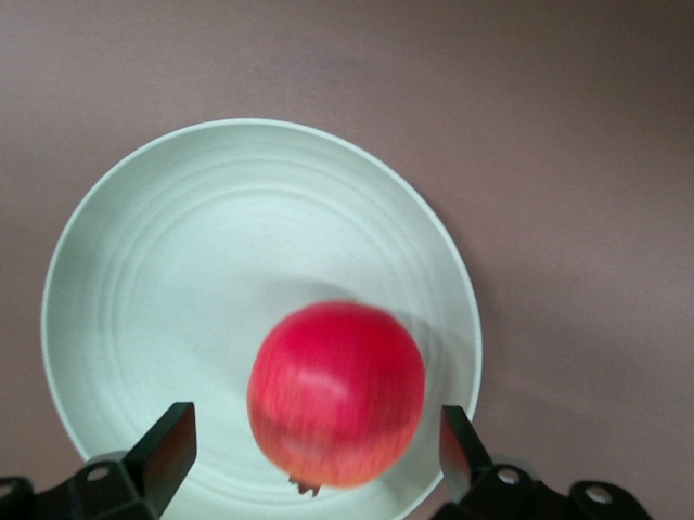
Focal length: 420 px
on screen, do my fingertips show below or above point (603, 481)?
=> above
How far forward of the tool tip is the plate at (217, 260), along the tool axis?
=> 75 mm
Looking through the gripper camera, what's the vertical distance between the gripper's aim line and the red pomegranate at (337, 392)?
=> up by 11 mm
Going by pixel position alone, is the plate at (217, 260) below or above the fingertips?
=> above
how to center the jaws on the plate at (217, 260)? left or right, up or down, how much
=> left by 62 mm; up by 52 mm
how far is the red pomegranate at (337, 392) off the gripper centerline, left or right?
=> right by 6 mm
